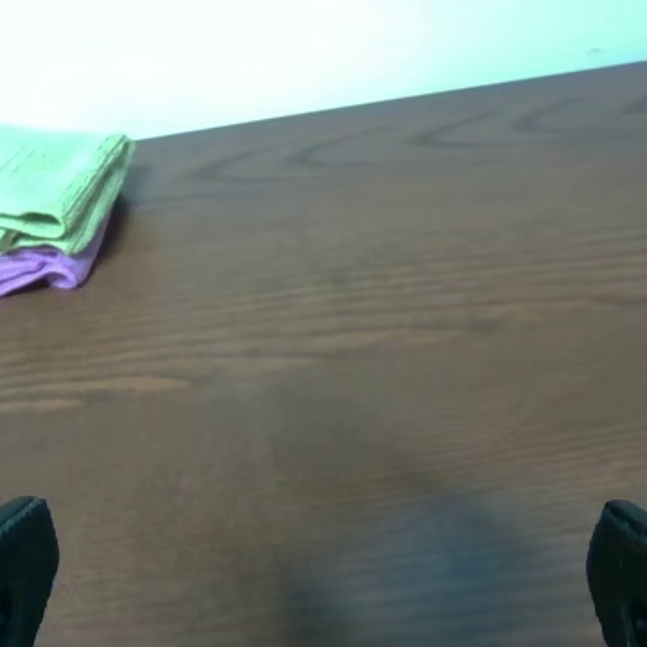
To line up with the cloth near (11, 187), the gripper must shift left.
The fingertips would come level with the cloth near (11, 187) after a forward move of 0.321 m.
